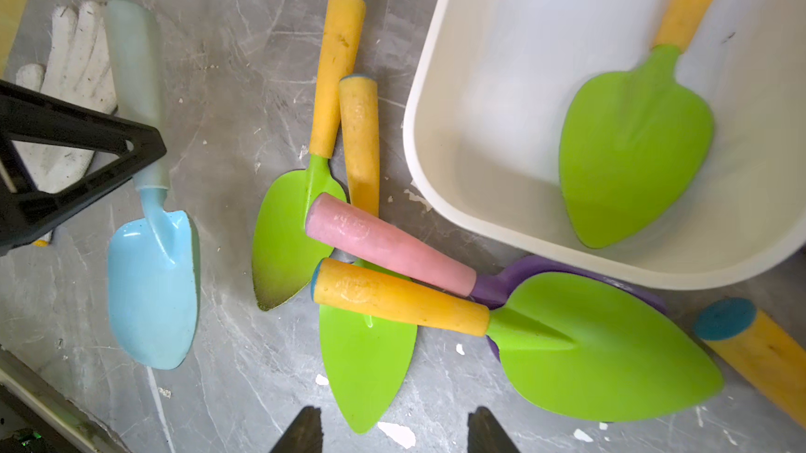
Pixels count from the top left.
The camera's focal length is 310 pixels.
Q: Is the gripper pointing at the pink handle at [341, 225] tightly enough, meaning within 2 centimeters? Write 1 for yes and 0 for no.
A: 0
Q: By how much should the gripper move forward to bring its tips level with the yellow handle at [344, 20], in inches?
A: About 7.2 inches, forward only.
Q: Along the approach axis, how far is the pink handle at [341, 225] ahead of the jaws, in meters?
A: Approximately 0.094 meters.
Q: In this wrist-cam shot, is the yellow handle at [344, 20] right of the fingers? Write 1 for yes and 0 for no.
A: 0
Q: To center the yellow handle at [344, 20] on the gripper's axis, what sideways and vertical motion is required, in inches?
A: Go 1.1 inches left and 4.7 inches up.
